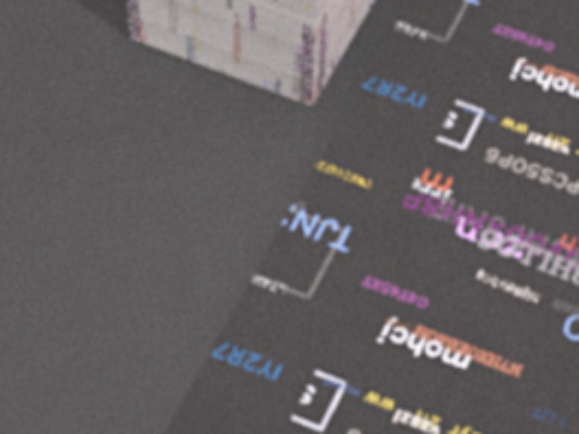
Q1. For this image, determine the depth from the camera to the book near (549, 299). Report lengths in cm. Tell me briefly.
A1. About 53.6 cm.

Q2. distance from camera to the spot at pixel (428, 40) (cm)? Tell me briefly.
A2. Looks like 59.3 cm.

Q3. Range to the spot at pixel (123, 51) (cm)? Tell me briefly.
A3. Looks like 60.1 cm.

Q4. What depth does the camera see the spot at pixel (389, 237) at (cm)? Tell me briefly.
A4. 54.7 cm from the camera.

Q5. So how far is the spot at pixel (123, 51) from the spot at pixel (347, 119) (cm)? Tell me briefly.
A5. Somewhere around 8.1 cm.

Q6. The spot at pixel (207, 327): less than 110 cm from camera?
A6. Yes.

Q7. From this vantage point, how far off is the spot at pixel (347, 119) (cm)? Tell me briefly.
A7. I'd estimate 57.3 cm.

